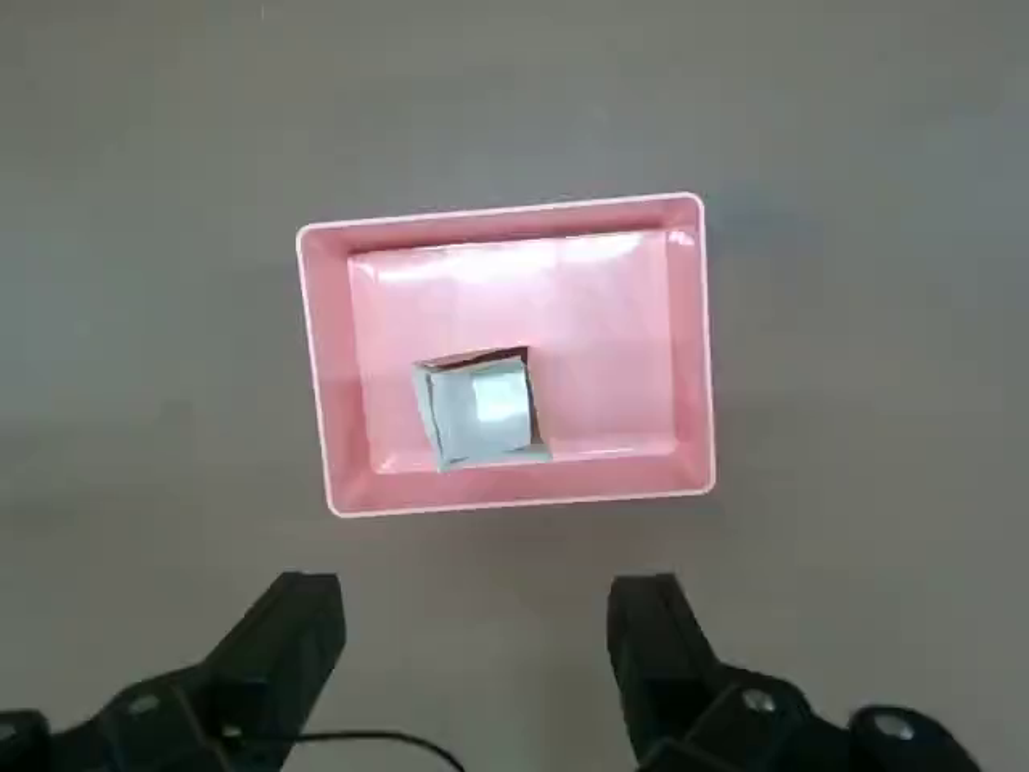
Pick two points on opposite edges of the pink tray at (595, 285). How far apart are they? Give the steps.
Physical size ≈ 32.2 cm
Opposite edges: (314, 374), (708, 341)
Size in the image = √((708 - 314)² + (374 - 341)²) = 395 px
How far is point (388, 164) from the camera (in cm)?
57.9
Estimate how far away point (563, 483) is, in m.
0.547
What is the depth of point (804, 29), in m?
0.551
